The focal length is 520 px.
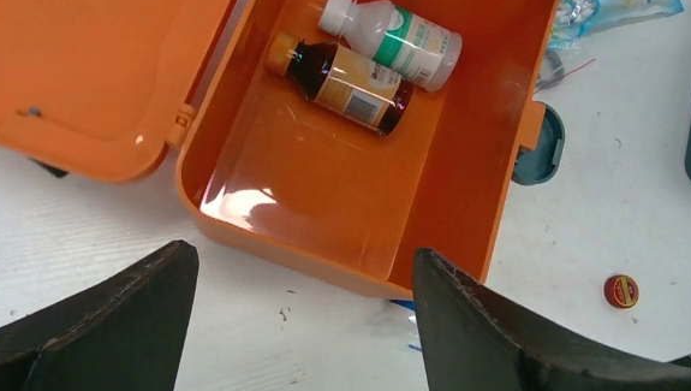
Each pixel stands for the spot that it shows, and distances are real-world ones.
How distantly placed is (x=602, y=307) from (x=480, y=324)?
0.379 metres

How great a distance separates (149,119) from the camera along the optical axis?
0.251m

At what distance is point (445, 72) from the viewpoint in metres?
0.371

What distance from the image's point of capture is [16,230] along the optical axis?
1.034 ft

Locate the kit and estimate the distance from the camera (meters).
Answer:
[343,202], 0.372 meters

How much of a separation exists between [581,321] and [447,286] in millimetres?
348

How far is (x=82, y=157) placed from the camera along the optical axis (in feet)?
0.816

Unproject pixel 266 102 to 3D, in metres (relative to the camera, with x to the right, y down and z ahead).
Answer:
(-0.057, -0.066, 0.371)

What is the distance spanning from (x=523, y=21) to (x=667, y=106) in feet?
0.765

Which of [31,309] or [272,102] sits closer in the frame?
[31,309]

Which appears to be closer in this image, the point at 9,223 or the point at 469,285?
the point at 469,285

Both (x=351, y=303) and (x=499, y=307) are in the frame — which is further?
(x=351, y=303)

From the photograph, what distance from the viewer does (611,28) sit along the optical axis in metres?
0.471

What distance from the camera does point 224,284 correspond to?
34.3 cm

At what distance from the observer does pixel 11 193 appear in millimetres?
318

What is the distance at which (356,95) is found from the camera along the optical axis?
0.346 meters

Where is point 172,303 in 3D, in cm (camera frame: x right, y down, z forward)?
(-4.3, 2.7, 12.6)

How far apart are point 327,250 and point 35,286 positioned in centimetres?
18.8
